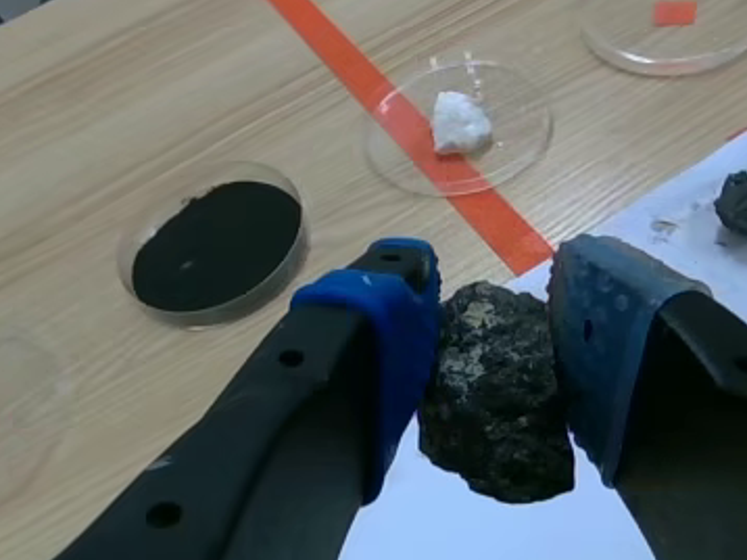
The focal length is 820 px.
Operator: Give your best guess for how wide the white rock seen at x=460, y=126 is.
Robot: 0.026 m.
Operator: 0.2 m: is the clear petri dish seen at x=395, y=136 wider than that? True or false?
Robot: False.
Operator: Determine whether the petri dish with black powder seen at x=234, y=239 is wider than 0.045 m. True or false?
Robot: True.
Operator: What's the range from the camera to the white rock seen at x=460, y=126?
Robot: 0.385 m.
